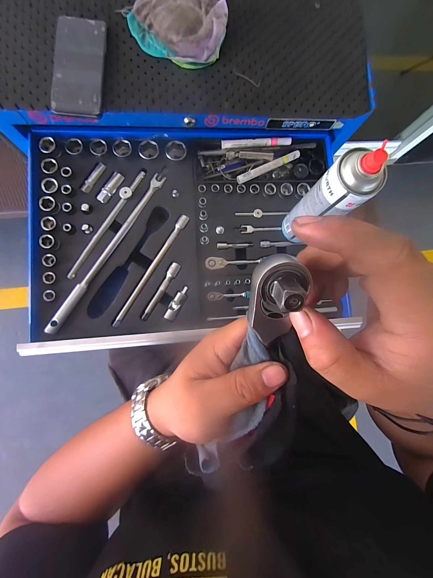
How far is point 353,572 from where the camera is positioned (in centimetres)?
22.9

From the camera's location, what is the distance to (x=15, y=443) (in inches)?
48.12

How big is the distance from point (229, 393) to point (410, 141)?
184.3cm

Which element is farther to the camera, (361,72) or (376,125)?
(376,125)

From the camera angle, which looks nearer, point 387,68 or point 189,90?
point 189,90

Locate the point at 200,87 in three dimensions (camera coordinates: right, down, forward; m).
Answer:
(-0.027, -0.340, 0.387)

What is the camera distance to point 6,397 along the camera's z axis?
4.060ft

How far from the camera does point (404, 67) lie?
138.8cm

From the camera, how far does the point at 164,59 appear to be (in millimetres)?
385

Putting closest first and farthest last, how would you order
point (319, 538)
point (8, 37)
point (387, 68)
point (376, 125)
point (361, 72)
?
1. point (319, 538)
2. point (8, 37)
3. point (361, 72)
4. point (387, 68)
5. point (376, 125)

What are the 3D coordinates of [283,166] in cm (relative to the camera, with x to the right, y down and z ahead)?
(13.7, -25.1, 46.9)

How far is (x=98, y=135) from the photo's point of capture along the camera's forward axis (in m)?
0.433

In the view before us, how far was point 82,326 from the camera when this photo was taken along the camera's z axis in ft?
1.362

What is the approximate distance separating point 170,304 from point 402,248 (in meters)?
0.379

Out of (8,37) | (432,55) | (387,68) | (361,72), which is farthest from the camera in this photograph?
(387,68)

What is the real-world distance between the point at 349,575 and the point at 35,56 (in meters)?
0.786

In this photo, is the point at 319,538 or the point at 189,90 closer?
the point at 319,538

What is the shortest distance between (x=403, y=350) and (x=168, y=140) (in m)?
0.497

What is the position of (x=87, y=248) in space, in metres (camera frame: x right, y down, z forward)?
(-0.239, -0.075, 0.424)

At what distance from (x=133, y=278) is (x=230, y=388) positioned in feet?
1.104

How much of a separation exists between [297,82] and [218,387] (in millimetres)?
522

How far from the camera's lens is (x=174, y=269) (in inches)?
17.27

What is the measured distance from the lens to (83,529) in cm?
21.1
